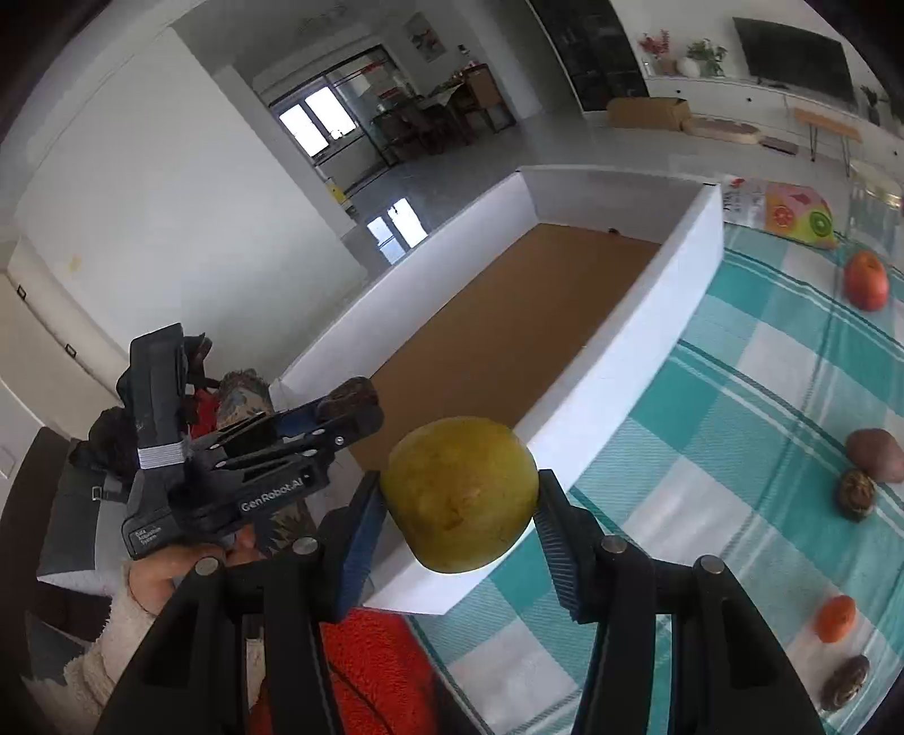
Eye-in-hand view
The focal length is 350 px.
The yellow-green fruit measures 4.8 centimetres across.
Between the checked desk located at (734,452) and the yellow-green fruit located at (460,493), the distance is 24.1 centimetres.
